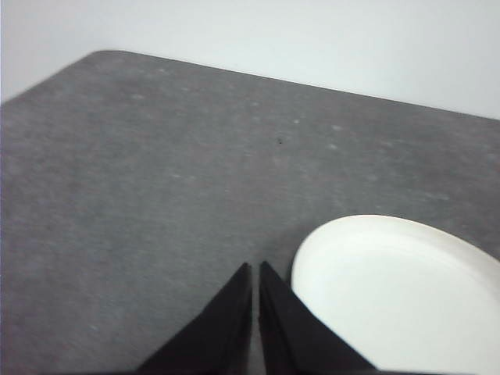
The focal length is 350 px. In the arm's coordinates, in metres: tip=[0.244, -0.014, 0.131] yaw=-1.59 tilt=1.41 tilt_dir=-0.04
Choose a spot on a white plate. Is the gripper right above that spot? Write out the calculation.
White plate: pixel (403, 289)
Where the gripper would land: below the image
Gap right in the image ≈ 0.138 m
Gap up in the image ≈ 0.117 m
Image right, in the arm's axes = (cos(yaw), sin(yaw)) = (cos(-1.59), sin(-1.59)) = (-0.019, -1.000)
Image up, in the arm's axes = (-sin(yaw), cos(yaw)) = (1.000, -0.019)
Move = gap right × image right + gap up × image up = 0.138 × (-0.019, -1.000) + 0.117 × (1.000, -0.019) = (0.114, -0.140) m
New position = tip + move = (0.244, -0.014) + (0.114, -0.140) = (0.358, -0.154) m
Length of the move = √(0.114² + (-0.140)²) = 0.181 m
Lined up (within 0.02 m)? 0.181 ≥ 0.02, so no
